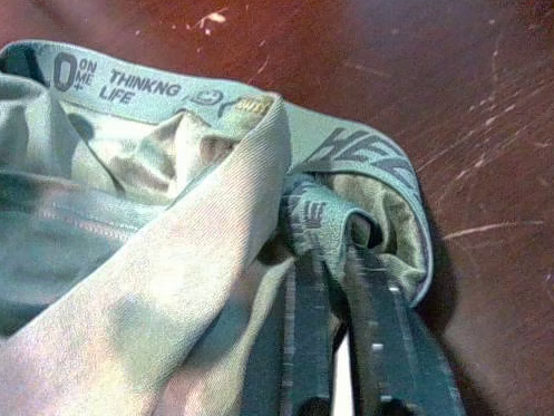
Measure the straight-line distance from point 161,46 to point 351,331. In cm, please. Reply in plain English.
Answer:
The direct distance between point 161,46 and point 351,331 works out to 22.2 centimeters.
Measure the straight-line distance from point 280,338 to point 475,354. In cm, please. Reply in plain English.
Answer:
The direct distance between point 280,338 and point 475,354 works out to 6.8 centimeters.
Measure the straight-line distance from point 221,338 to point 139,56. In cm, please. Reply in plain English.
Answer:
The direct distance between point 221,338 and point 139,56 works out to 20.0 centimeters.
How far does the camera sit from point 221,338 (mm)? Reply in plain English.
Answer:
Point 221,338 lies at roughly 111 millimeters from the camera.
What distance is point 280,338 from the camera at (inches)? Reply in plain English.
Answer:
In this image, the depth of point 280,338 is roughly 2.9 inches.
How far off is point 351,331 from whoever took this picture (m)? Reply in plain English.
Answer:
The range from the camera to point 351,331 is 0.082 meters.
